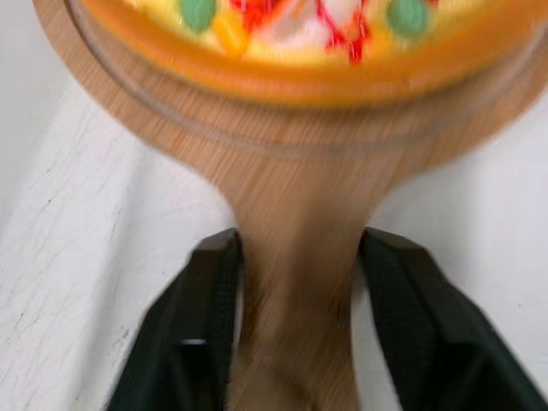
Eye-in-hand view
For this photo, is the point at [514, 199] or the point at [497, 361] closer to the camera?
Answer:
the point at [497, 361]
The point at [526, 68] and the point at [433, 14]: which is further from the camera?
Answer:
the point at [526, 68]
How far does the camera sit from the point at [330, 157]?
Answer:
about 10.4 centimetres
Which is the more distant of the point at [216, 299] and the point at [235, 316]?
Answer:
the point at [235, 316]
Determine the distance from the point at [526, 68] to the point at [514, 199].
Answer:
about 4.3 centimetres
Checking: how far is the point at [216, 299] from the point at [235, 316]?
Answer:
about 2.5 centimetres
I want to know how far the point at [330, 157] is from the point at [433, 14].
Answer:
about 4.6 centimetres
